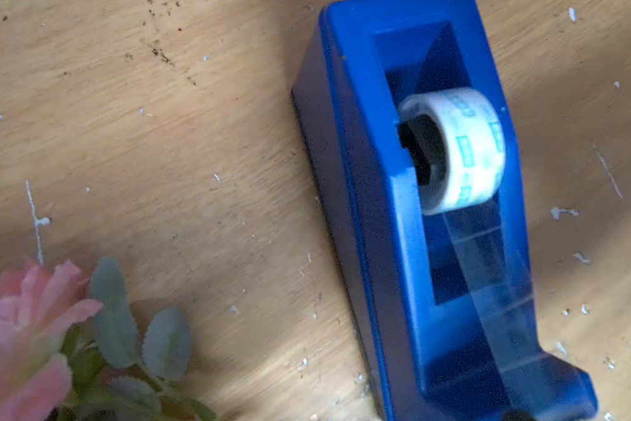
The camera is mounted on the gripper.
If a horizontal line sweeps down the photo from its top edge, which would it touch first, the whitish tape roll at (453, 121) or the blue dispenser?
the whitish tape roll
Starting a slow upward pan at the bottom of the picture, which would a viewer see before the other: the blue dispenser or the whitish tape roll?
the blue dispenser
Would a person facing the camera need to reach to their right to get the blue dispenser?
no
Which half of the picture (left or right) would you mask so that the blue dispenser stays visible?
left
